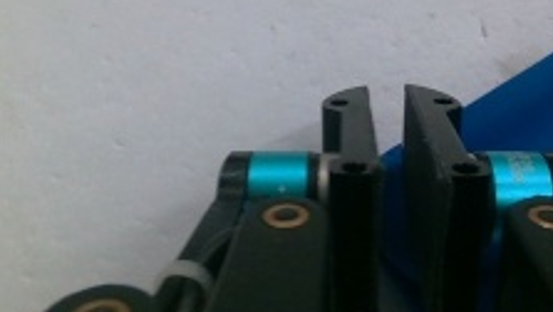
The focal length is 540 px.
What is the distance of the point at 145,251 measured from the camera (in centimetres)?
10.9

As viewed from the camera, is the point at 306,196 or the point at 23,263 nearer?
the point at 306,196

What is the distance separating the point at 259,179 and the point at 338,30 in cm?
5.9

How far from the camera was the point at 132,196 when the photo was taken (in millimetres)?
113

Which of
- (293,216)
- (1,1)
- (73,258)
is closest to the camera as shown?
(293,216)

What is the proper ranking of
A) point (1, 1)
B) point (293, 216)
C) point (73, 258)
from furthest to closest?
point (1, 1) → point (73, 258) → point (293, 216)

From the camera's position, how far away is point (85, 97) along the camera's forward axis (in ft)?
0.407

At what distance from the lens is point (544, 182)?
0.257 ft

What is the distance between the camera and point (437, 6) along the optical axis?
132 mm

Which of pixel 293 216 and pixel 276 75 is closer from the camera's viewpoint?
pixel 293 216

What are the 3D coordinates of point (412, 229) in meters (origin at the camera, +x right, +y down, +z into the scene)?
(0.024, 0.013, 0.091)

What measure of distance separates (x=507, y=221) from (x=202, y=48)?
83mm

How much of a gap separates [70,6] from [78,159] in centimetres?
4.2

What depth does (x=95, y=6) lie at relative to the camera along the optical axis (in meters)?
0.136

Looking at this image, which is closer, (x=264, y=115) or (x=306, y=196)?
(x=306, y=196)

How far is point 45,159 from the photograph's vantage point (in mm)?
118

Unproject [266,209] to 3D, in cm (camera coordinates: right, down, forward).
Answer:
(-0.1, 0.7, 7.5)

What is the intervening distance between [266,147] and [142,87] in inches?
1.25

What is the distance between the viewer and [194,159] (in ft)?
0.382

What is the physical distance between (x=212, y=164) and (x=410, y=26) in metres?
0.059

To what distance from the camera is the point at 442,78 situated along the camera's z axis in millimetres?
123

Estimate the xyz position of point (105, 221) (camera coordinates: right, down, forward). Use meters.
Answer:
(-0.033, 0.013, 0.112)

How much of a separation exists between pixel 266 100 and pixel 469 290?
62 millimetres
